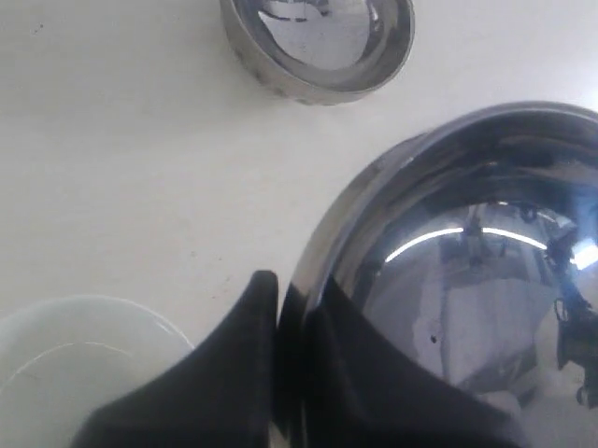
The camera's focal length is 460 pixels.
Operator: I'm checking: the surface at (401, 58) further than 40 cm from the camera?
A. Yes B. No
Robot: B
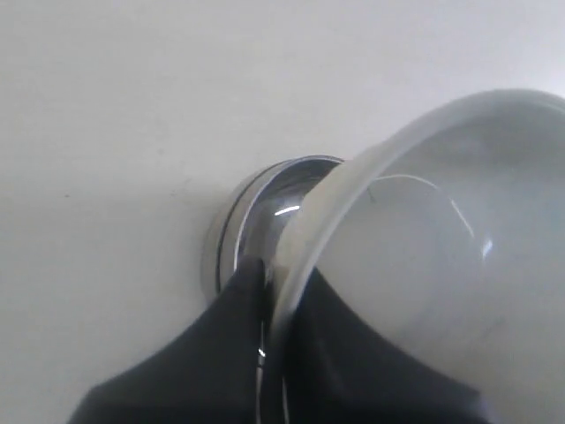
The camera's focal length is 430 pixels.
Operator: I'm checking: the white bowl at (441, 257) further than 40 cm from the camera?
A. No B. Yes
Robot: A
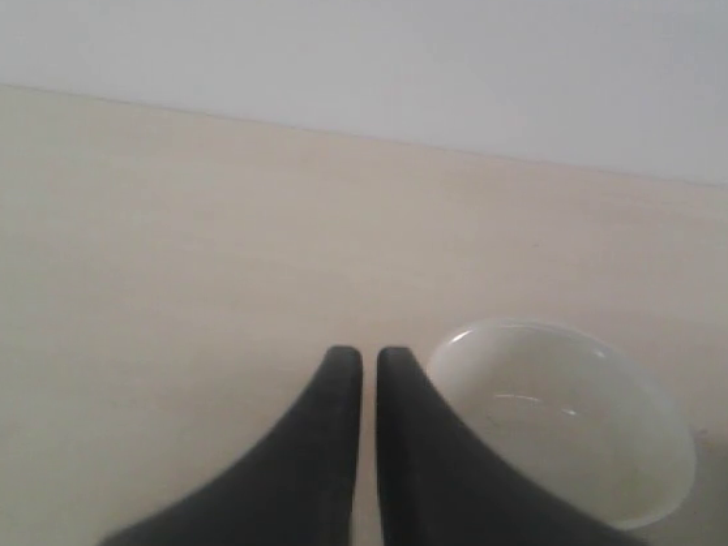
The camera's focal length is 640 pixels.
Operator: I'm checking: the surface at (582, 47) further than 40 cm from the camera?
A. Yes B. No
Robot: A
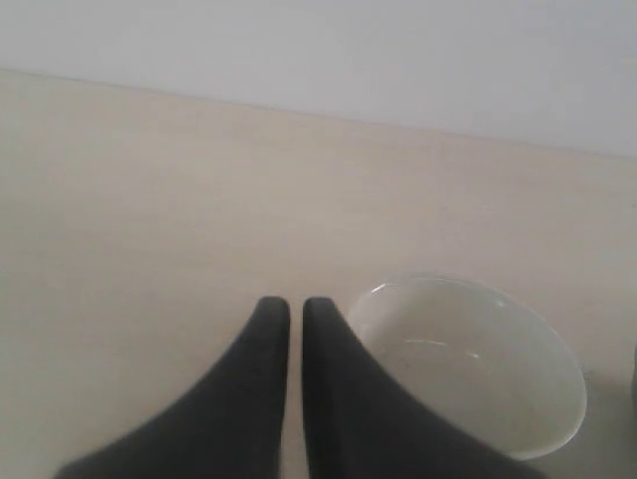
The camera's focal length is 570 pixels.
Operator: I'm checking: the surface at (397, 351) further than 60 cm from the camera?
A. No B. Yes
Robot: A
